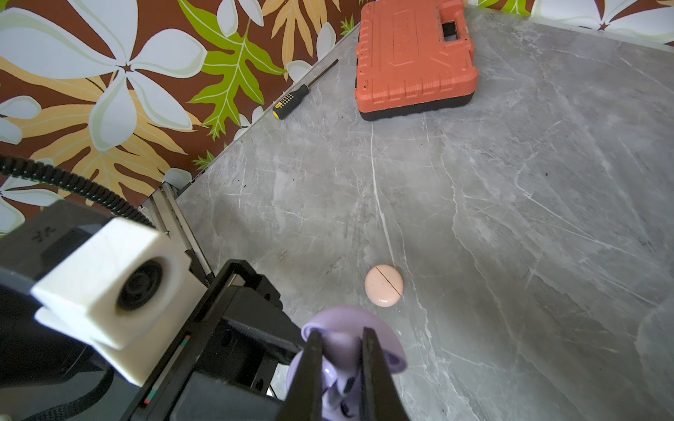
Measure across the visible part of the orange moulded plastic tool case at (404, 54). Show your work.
Real size ≈ 18.9 cm
Edges: (357, 63), (473, 43)
Size in the image = √((473 − 357)² + (63 − 43)²) = 118 px
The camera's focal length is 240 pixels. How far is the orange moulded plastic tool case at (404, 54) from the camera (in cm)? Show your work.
Distance from the camera = focal length × real size ÷ size in the image = 240 × 18.9 ÷ 118 = 38.4 cm
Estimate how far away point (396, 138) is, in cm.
41.3
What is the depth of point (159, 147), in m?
0.500
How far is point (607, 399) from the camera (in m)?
0.225
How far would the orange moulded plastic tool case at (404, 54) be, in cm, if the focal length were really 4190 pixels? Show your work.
Distance from the camera = focal length × real size ÷ size in the image = 4190 × 18.9 ÷ 118 = 671.1 cm
